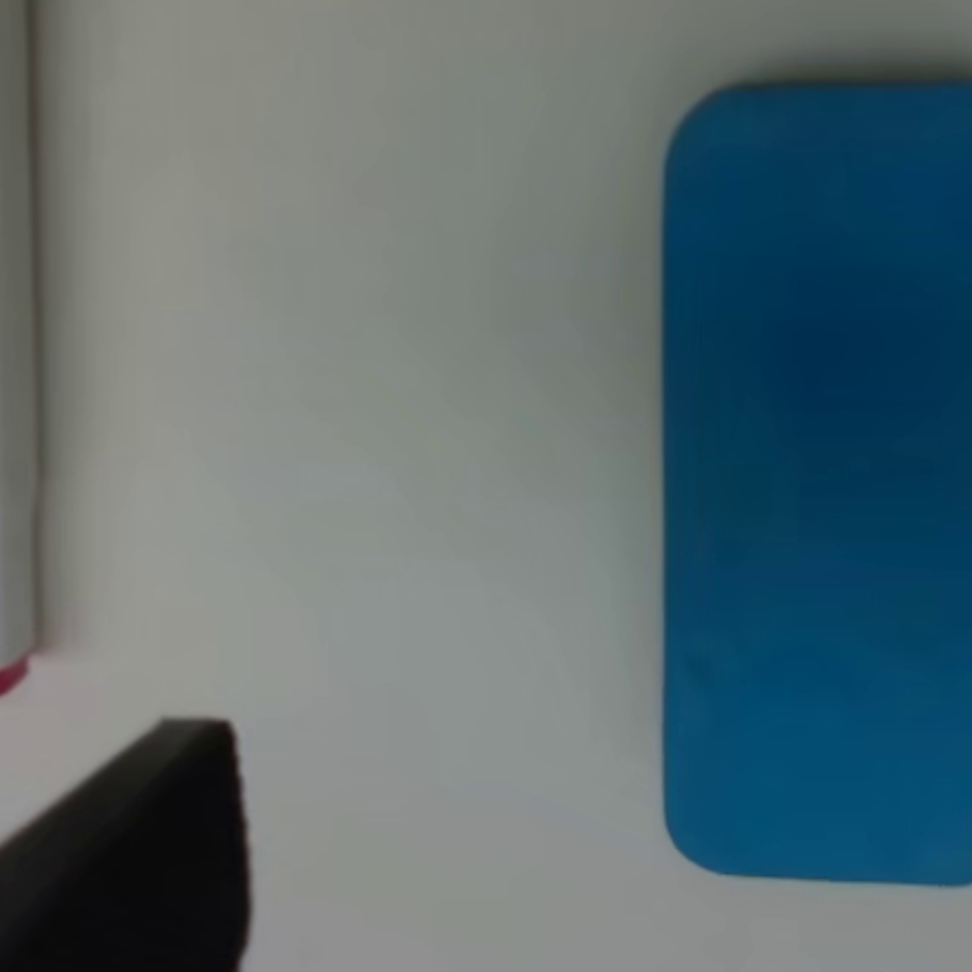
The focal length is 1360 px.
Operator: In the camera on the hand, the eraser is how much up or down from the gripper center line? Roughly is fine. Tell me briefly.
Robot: Around 3 mm up, I think.
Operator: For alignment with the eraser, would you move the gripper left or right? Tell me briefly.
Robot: Right, I think.
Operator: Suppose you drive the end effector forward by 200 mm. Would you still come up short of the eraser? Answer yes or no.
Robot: no
